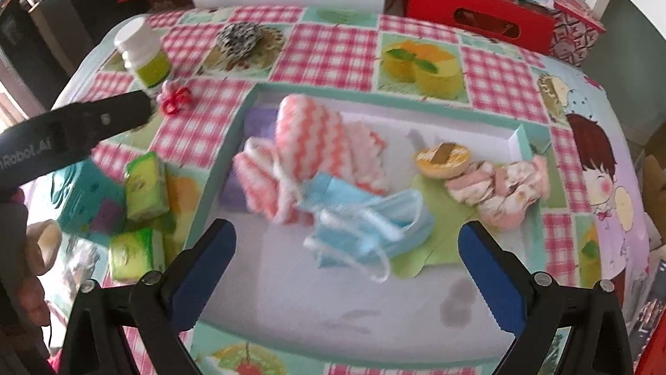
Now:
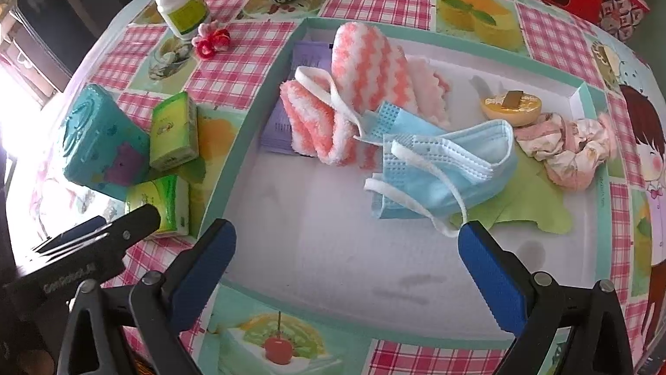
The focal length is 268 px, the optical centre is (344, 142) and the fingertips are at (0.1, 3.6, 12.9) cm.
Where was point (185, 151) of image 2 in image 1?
[158, 207]
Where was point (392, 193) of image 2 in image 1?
[326, 250]
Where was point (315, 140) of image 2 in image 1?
[264, 204]
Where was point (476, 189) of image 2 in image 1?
[394, 244]
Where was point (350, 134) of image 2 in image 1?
[291, 200]
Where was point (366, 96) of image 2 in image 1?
[306, 164]
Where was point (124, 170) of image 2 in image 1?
[107, 220]
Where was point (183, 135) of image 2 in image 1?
[155, 192]
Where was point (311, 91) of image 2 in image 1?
[258, 164]
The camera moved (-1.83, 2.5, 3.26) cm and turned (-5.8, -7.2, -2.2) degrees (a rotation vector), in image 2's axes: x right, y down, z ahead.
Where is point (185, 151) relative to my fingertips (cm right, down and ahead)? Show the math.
In image 1: (158, 207)
Lens distortion: too large to triangulate
Depth ≈ 19.3 cm
Right of the camera ≈ -13.1 cm
Down from the camera ≈ 0.7 cm
From the fingertips = (right, down, depth) − fingertips = (-13.1, 0.7, 19.3) − (0.1, 3.6, 12.9) = (-13.2, -2.9, 6.4) cm
Between the fingers? no
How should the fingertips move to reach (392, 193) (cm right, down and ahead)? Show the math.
In image 1: (326, 250)
Lens distortion: too large to triangulate
Depth ≈ 13.1 cm
Right of the camera = (x − centre x) × depth ÷ focal length = (392 − 344) × 13.1 ÷ 268 = 2.3 cm
Down from the camera = (y − centre y) × depth ÷ focal length = (193 − 142) × 13.1 ÷ 268 = 2.5 cm
From the fingertips = (right, down, depth) − fingertips = (2.3, 2.5, 13.1) − (0.1, 3.6, 12.9) = (2.2, -1.1, 0.2) cm
Between the fingers? maybe
